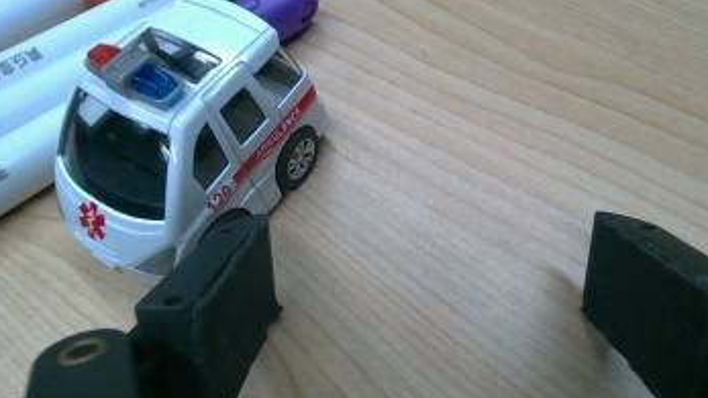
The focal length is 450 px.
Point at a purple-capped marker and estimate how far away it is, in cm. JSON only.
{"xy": [284, 1], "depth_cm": 13.9}
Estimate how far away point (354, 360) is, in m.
0.10
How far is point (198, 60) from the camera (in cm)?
9.3
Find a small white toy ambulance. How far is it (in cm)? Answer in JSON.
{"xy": [194, 127], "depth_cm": 8.7}
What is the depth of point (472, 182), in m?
0.12
